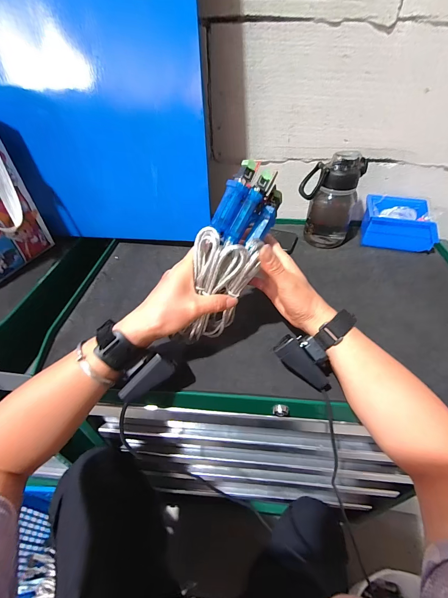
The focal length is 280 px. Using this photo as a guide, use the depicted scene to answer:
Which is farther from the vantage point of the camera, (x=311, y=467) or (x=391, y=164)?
(x=391, y=164)

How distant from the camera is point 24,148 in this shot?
0.527 m

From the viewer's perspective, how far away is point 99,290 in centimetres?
50.9

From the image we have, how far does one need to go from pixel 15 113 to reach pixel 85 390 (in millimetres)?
515

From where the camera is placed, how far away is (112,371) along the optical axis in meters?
0.305

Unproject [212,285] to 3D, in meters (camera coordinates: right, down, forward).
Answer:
(-0.013, -0.014, 0.335)

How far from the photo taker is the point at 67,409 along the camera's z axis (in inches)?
11.29

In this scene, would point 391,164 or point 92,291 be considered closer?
point 92,291

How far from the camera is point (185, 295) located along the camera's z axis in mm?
313

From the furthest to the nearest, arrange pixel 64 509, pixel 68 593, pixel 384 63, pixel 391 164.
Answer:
pixel 391 164 → pixel 384 63 → pixel 64 509 → pixel 68 593

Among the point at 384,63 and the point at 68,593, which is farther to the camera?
the point at 384,63

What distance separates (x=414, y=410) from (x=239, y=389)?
0.192 metres

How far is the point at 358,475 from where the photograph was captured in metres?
0.581

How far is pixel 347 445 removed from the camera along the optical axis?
0.452m

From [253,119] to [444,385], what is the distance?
0.556 m

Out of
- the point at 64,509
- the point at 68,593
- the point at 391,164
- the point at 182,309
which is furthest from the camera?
the point at 391,164

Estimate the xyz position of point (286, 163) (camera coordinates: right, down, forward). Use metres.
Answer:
(0.133, -0.285, 0.610)

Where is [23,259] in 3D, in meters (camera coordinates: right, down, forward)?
(-0.392, -0.075, 0.556)

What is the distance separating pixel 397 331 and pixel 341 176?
299mm

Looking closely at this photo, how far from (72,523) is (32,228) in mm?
533

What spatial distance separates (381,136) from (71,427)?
71.0cm

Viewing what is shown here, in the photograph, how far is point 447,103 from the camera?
518mm

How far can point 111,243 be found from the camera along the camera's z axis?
2.043ft
